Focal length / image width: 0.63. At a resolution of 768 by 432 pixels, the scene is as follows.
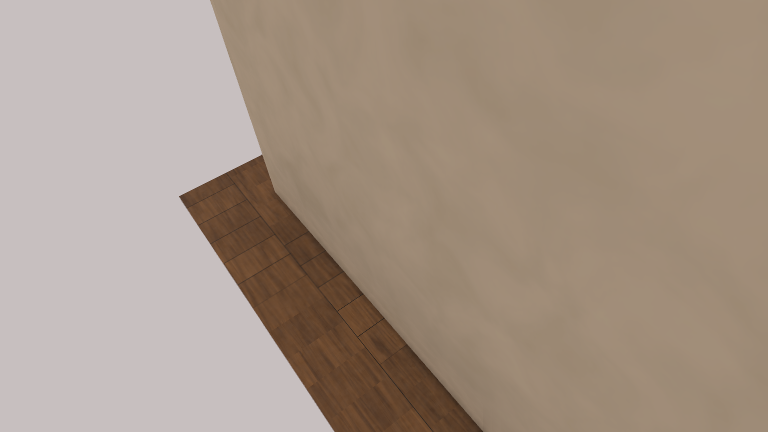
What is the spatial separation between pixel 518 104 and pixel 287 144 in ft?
6.247

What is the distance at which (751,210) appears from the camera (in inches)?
30.76

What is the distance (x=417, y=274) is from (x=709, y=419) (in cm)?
120.9

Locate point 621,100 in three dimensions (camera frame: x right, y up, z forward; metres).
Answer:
(0.424, 0.206, 0.874)

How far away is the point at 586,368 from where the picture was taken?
1.408 metres

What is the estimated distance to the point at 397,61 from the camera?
55.56 inches

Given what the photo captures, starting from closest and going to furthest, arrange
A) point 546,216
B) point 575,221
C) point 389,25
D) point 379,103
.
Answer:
point 575,221 → point 546,216 → point 389,25 → point 379,103

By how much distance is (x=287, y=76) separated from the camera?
2.226 meters

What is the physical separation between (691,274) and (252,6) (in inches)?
77.46

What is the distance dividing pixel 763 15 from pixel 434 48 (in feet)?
2.373

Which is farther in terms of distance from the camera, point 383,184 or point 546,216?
point 383,184

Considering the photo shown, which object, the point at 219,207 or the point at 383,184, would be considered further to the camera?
the point at 219,207

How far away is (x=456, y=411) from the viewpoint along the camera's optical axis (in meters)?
2.568

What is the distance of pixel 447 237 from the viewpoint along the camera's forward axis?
1717 millimetres

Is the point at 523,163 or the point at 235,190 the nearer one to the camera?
the point at 523,163

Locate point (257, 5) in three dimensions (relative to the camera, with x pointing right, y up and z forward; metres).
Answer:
(-0.540, 0.899, 2.089)

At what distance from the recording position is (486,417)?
2342mm

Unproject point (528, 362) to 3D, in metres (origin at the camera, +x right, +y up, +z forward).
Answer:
(0.499, -0.506, 1.690)

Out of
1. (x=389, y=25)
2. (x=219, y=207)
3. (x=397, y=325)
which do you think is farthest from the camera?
(x=219, y=207)

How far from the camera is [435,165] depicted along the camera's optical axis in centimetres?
153.3

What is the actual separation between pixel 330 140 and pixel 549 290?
3.971 ft

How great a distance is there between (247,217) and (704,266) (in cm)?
310.5

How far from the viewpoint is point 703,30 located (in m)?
0.706
